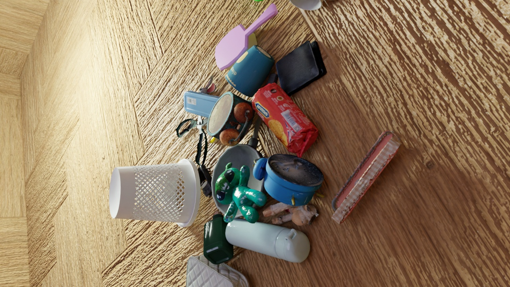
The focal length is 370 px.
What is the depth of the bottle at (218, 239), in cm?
90.3
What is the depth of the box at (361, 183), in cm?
65.6
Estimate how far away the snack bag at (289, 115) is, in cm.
78.2
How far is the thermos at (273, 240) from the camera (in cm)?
79.9
